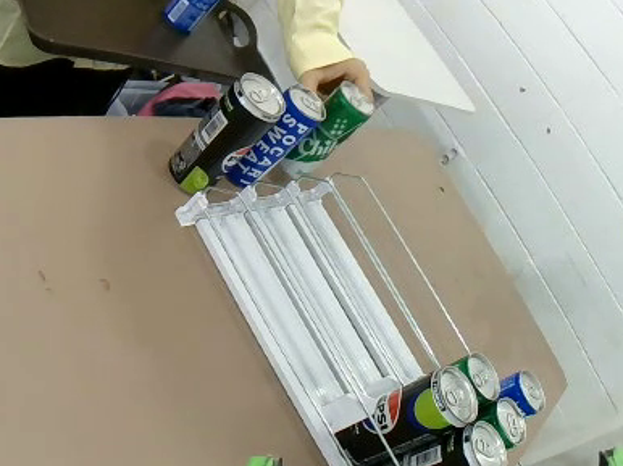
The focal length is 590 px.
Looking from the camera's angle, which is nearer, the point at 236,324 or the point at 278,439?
the point at 278,439

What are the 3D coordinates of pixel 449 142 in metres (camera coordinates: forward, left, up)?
(2.116, -0.506, 0.340)

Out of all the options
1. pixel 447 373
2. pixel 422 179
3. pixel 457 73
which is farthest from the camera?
pixel 457 73

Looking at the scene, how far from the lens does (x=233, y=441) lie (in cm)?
48.3

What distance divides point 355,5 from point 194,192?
101.7 cm

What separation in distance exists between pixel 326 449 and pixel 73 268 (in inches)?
11.37

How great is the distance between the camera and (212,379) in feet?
1.660

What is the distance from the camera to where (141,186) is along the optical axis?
0.573 metres

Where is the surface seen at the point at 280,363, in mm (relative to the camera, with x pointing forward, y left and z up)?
(556, 31, -126)

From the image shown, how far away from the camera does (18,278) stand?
1.406 ft

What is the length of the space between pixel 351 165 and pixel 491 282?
0.349 m

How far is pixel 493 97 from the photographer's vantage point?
78.18 inches

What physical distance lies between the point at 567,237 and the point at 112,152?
1.693 m

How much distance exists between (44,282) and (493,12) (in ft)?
6.276

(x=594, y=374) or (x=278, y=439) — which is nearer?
(x=278, y=439)

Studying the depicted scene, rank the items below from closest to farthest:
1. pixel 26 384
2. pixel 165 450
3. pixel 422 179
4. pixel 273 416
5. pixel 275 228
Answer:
pixel 26 384 < pixel 165 450 < pixel 273 416 < pixel 275 228 < pixel 422 179

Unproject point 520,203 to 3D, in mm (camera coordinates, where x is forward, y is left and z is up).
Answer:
(1972, -732, 111)

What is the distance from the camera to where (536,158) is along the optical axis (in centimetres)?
191.4

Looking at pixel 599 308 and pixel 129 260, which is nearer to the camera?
pixel 129 260

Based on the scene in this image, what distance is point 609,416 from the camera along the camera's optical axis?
1.817 m

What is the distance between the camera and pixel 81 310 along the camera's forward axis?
453 millimetres

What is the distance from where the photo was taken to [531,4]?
1844 mm

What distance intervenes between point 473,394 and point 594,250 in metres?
1.553
